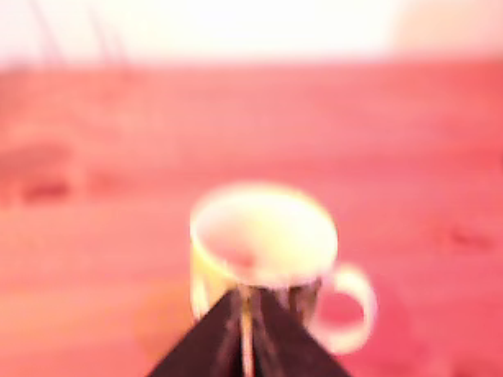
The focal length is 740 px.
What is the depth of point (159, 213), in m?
0.539
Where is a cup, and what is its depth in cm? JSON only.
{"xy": [262, 236], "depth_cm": 45.5}
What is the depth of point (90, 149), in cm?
60.6
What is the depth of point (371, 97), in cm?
72.2
